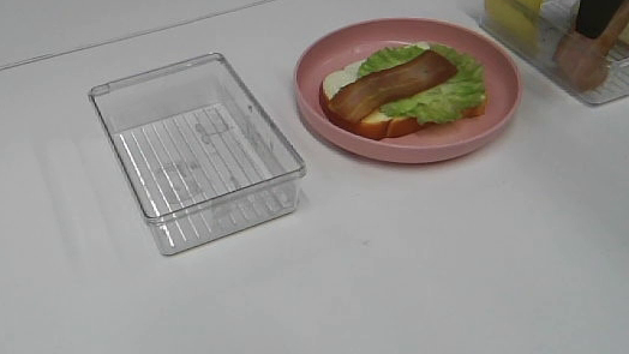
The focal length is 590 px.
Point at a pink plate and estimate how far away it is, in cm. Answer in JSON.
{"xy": [349, 43], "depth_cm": 62.8}
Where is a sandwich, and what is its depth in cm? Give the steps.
Pixel: (408, 88)
Endpoints: (323, 110), (483, 68)
Span in pixels = sqrt((483 - 323)^2 + (110 - 68)^2) = 165 px
Actual span ≈ 15.5 cm
Depth = focal length * actual span / span in pixels = 590 * 15.5 / 165 = 55.4 cm
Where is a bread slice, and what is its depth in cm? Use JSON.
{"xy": [377, 126], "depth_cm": 53.4}
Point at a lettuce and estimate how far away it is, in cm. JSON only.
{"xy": [443, 103], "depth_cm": 53.9}
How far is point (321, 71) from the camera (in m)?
0.611
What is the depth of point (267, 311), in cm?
43.2
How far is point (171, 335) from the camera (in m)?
0.422
